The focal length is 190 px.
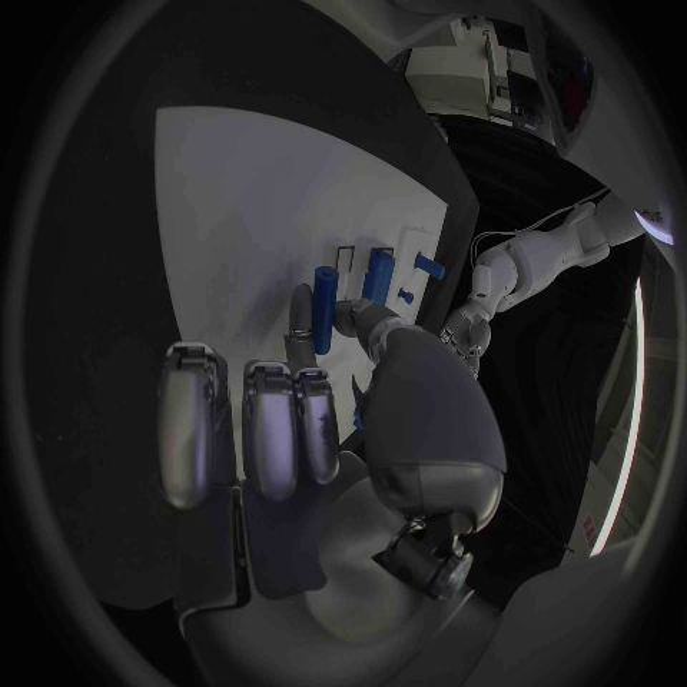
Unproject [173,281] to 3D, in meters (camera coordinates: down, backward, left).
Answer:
(-0.026, -0.079, 0.087)

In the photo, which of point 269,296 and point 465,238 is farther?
point 465,238

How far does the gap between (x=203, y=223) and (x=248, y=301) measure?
49 millimetres

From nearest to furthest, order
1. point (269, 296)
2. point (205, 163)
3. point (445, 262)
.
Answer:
1. point (205, 163)
2. point (269, 296)
3. point (445, 262)

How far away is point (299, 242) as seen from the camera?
13.0 cm

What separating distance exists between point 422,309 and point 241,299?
381mm

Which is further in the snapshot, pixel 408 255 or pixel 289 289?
pixel 408 255

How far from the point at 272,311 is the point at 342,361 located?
11.1 centimetres

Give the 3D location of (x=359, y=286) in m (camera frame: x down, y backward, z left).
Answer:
(-0.042, -0.178, -0.020)

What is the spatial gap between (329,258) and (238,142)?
99 millimetres

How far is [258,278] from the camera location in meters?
0.12

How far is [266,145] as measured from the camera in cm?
8.5

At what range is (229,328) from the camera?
0.12 metres

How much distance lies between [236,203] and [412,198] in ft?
0.68

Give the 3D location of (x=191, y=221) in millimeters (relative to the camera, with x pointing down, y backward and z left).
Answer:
(-50, -74, 75)

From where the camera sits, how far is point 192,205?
0.07 m

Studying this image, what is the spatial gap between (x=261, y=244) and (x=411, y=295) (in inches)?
8.09

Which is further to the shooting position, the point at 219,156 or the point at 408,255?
the point at 408,255

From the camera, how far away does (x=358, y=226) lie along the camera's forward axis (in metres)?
0.16

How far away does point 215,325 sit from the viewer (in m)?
0.11

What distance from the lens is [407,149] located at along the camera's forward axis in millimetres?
166

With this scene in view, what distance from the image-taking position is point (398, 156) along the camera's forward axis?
0.16 m

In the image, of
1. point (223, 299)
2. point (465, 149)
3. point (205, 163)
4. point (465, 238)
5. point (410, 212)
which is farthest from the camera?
point (465, 149)
